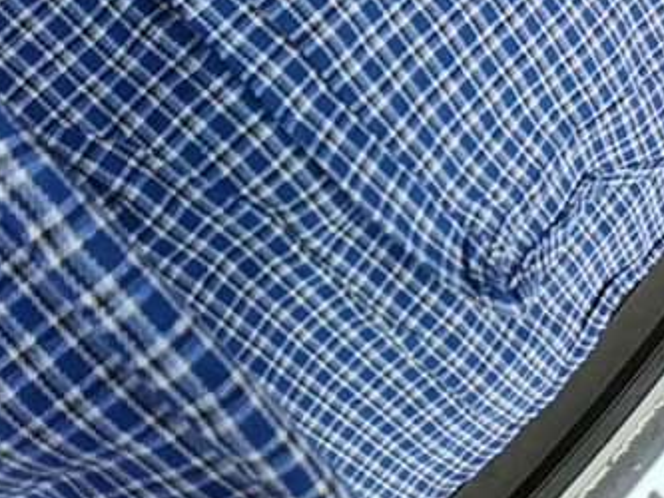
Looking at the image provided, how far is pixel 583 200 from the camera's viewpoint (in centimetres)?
15.9

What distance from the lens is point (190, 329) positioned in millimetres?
111

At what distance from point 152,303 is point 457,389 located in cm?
8.4

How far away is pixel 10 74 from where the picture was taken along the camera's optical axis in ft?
0.359

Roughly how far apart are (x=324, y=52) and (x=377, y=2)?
0.015m

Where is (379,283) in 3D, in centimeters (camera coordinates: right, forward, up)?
(1.0, 14.3, -0.7)

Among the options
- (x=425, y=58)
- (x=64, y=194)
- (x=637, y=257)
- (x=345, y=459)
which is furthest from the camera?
(x=637, y=257)

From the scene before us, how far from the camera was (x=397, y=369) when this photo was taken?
155mm

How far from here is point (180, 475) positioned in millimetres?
119

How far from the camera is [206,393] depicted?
11.3 centimetres

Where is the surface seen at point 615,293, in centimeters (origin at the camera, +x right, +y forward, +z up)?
(7.9, 18.1, -1.3)

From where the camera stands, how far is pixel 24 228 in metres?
0.108

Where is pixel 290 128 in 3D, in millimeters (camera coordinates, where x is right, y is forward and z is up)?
(-7, 120, 21)

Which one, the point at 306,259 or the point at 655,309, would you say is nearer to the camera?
the point at 306,259

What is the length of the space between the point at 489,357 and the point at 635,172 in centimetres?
6.1

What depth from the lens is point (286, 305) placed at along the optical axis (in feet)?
0.451

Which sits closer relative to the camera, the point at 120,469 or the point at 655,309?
the point at 120,469

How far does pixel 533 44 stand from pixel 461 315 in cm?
6.3

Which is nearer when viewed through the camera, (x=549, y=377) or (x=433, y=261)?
(x=433, y=261)

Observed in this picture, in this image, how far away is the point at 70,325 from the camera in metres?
0.113

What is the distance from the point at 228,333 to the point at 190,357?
0.072ft

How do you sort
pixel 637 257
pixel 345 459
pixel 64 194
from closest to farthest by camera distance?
pixel 64 194, pixel 345 459, pixel 637 257

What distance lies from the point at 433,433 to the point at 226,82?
0.101m
